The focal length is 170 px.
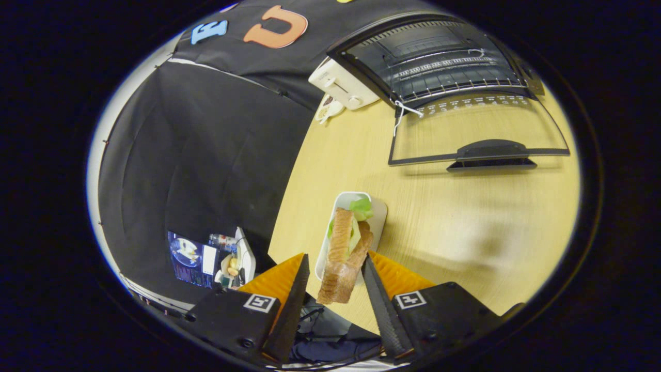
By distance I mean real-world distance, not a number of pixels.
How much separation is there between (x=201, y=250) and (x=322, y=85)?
30.90 inches

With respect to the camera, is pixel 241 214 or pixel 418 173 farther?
pixel 241 214

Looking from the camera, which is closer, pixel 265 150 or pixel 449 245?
pixel 449 245

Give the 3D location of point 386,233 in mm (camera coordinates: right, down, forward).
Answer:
(71, 64, 222)

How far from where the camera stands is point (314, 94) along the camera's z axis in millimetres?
750

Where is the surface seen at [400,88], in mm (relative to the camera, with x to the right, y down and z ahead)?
(115, -210, 224)

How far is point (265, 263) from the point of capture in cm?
85.3

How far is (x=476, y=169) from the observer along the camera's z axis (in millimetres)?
142

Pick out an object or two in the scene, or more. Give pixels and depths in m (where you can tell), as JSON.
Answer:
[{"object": "small white tray", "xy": [379, 215], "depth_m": 0.217}, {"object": "sandwich", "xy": [345, 252]}, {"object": "toaster oven", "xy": [439, 57]}, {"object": "wooden table", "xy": [465, 216], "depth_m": 0.148}]

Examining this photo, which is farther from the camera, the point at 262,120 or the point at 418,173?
the point at 262,120

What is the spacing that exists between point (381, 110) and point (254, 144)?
67.8 cm

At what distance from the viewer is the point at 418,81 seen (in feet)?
0.66

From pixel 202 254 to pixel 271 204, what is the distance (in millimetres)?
487

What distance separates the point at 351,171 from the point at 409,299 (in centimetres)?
28.1

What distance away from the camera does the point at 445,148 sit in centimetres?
19.0

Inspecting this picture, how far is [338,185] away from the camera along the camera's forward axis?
0.34m

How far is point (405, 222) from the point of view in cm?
20.5

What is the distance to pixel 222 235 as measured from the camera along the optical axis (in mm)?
673
